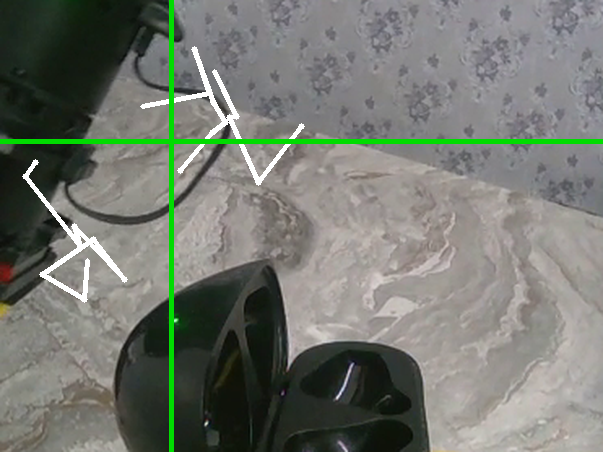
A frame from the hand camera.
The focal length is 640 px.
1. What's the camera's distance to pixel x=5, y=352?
about 0.396 meters
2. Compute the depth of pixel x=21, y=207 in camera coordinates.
about 0.248 meters
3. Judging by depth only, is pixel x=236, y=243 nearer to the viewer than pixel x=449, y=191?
yes
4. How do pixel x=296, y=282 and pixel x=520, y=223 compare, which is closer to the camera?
pixel x=296, y=282
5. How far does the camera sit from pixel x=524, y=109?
about 0.676 meters
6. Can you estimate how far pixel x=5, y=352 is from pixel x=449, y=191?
about 0.414 meters
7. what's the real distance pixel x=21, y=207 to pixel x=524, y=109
about 0.562 meters
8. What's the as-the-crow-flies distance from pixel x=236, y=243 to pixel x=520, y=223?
about 0.270 meters
